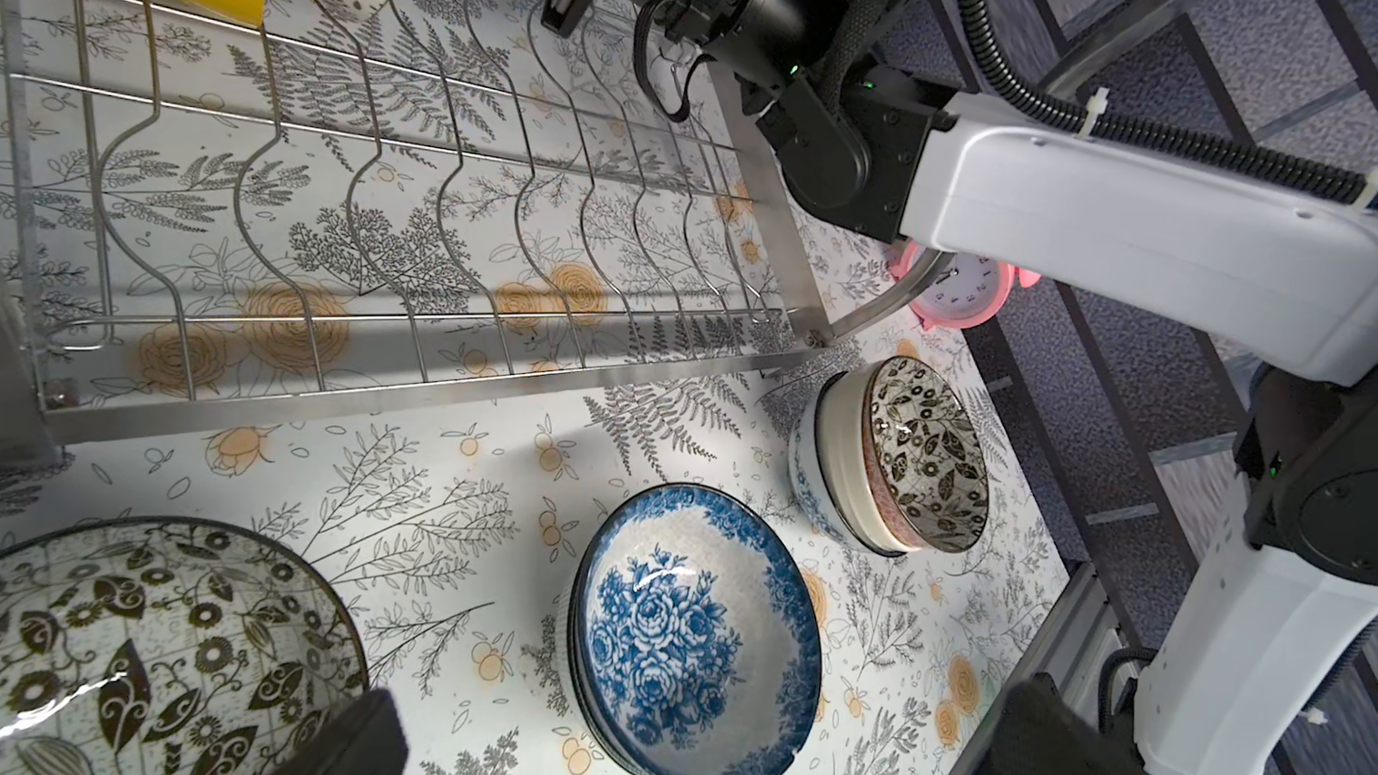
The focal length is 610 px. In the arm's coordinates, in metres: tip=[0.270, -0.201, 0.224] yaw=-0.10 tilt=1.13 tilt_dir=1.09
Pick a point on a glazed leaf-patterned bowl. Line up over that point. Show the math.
Glazed leaf-patterned bowl: pixel (51, 722)
Where the gripper would land: (366, 732)
Error right in the image ≈ -0.090 m
Error up in the image ≈ 0.001 m
Image right, in the arm's axes = (cos(yaw), sin(yaw)) = (cos(-0.10), sin(-0.10)) = (0.995, -0.100)
Image up, in the arm's axes = (-sin(yaw), cos(yaw)) = (0.100, 0.995)
Move = error right × image right + error up × image up = -0.090 × (0.995, -0.100) + 0.001 × (0.100, 0.995) = (-0.089, 0.010) m
New position = tip + move = (0.270, -0.201) + (-0.089, 0.010) = (0.181, -0.191) m
Distance to move = √((-0.089)² + 0.010²) = 0.090 m
Lined up before moving (within 0.02 m)? 0.090 ≥ 0.02, so no
